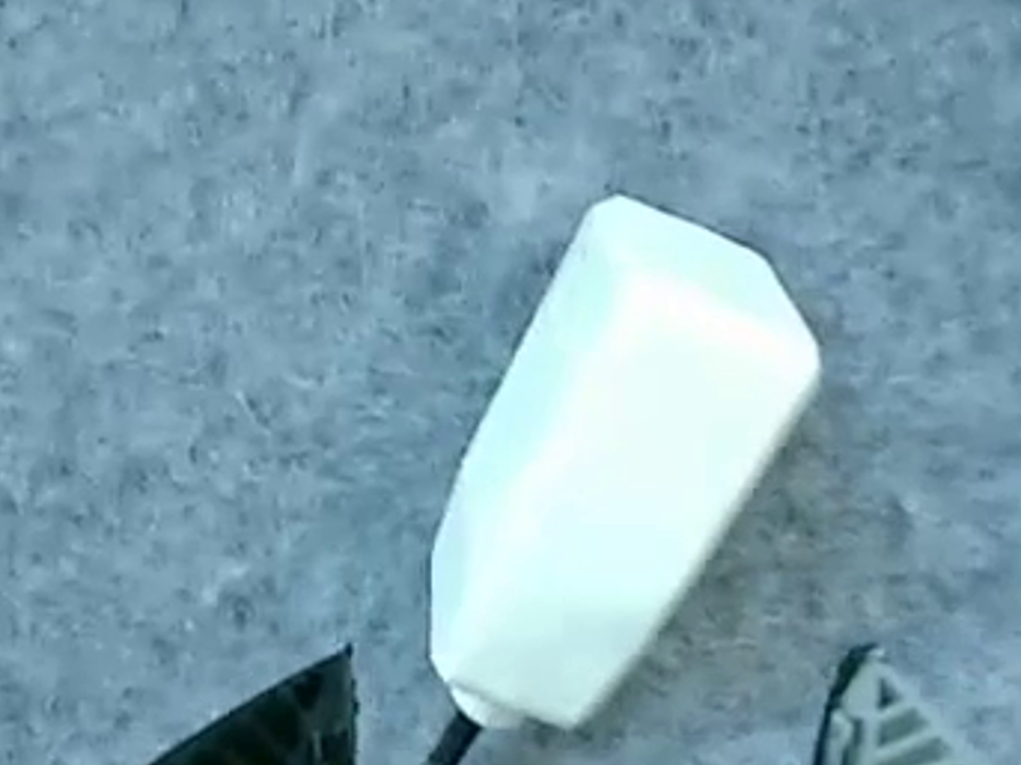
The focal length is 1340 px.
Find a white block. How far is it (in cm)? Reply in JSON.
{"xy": [626, 456], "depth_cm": 12.8}
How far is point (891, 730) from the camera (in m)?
0.114
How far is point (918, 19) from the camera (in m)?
0.141
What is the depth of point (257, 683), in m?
0.176
